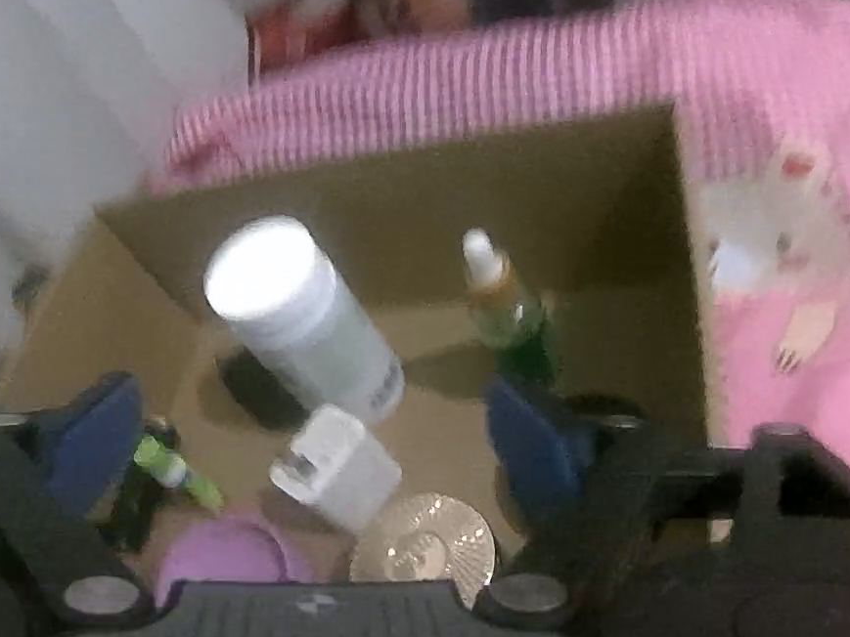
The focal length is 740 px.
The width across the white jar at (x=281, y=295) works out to 2.0 inches.
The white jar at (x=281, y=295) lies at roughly 11.8 inches from the camera.
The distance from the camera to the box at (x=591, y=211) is 12.2 inches.
